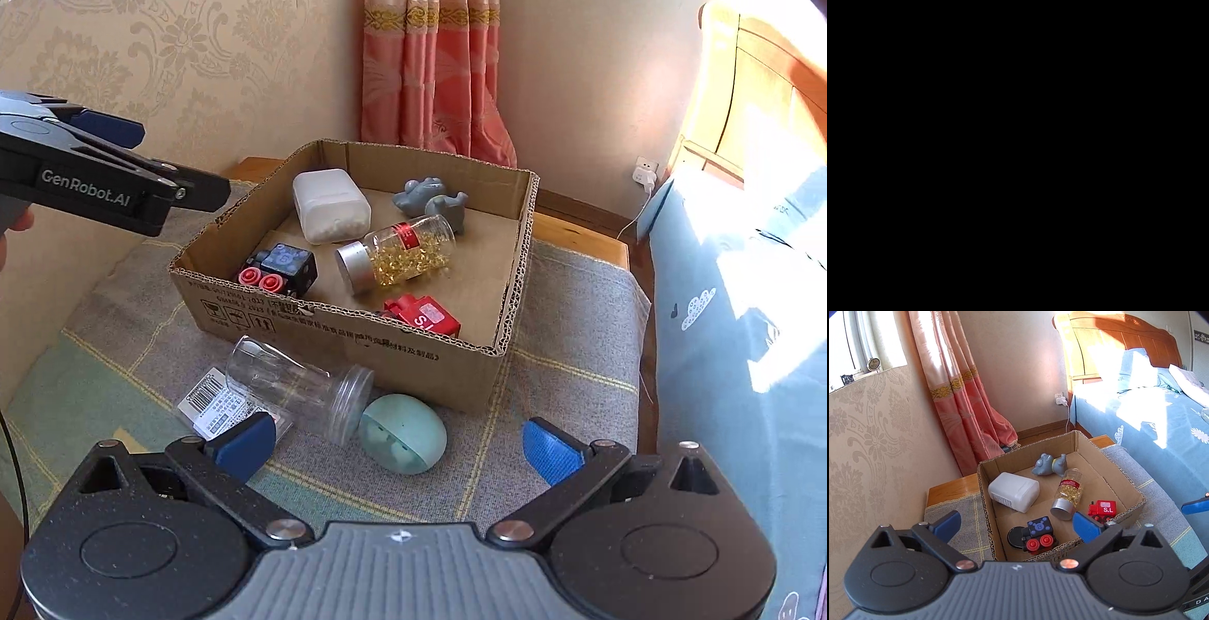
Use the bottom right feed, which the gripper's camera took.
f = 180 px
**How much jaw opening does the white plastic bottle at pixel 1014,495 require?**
About 2.5in

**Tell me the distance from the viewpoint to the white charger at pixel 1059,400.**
About 55.0in

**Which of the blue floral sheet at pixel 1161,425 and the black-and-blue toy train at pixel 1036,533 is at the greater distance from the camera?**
The blue floral sheet

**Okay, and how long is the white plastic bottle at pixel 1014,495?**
About 3.6in

